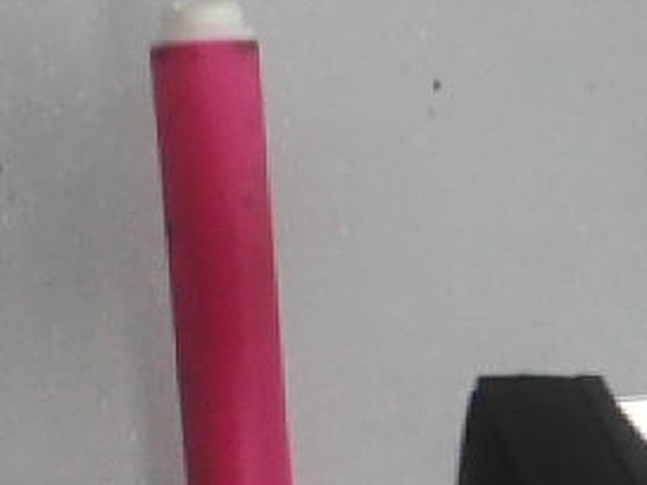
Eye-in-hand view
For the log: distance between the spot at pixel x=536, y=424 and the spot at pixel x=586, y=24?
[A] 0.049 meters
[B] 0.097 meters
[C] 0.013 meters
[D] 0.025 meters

[B] 0.097 meters

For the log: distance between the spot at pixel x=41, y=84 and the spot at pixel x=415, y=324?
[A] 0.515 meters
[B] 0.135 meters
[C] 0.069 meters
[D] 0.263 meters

[C] 0.069 meters

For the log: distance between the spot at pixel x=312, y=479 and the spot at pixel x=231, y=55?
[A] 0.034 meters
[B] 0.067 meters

[B] 0.067 meters

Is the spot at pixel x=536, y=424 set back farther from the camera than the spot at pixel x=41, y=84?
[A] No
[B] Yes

[A] No

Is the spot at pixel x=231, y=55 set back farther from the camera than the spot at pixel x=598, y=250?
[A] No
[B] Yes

[A] No

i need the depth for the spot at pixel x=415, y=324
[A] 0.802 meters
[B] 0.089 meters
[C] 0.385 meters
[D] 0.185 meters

[D] 0.185 meters

